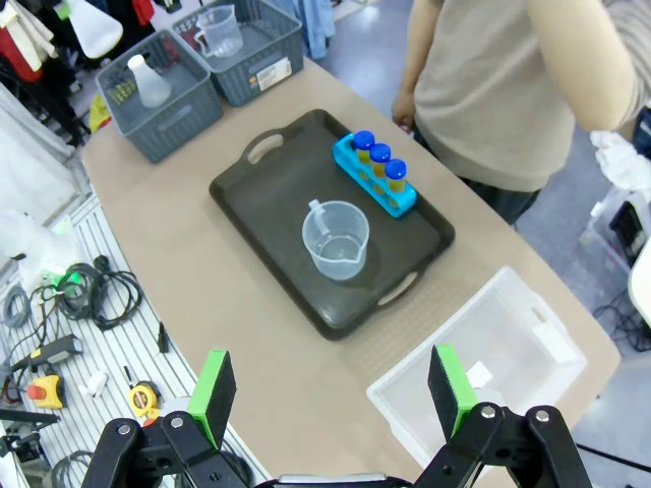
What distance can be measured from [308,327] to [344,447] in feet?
0.673

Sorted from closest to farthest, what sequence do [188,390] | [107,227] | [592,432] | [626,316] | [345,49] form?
[188,390] → [107,227] → [592,432] → [626,316] → [345,49]

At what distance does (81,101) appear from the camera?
6.970ft

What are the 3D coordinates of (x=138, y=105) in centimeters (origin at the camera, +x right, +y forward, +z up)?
(-48.8, 82.6, 37.8)

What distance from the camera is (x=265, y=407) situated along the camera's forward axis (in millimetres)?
558

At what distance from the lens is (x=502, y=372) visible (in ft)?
1.755

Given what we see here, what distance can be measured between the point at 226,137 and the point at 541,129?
0.628 metres

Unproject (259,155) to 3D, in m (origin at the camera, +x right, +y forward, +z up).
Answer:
(-0.135, 0.727, 0.194)

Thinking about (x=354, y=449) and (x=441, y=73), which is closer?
(x=354, y=449)

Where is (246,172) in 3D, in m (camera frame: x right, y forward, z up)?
(-0.158, 0.712, 0.155)

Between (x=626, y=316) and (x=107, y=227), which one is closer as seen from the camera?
(x=107, y=227)

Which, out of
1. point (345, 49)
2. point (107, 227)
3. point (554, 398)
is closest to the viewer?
point (554, 398)

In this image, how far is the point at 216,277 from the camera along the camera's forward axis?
64.6 cm

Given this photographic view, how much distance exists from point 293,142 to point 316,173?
0.092 m

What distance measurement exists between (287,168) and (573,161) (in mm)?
1737

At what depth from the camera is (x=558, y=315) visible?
55.5cm

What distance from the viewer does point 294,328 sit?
0.600 meters

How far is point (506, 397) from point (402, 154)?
484 mm

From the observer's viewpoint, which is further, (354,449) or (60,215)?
(60,215)

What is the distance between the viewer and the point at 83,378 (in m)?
0.731

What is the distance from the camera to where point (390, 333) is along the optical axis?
581mm

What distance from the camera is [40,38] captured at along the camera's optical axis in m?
1.124

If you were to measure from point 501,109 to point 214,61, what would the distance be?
2.303ft
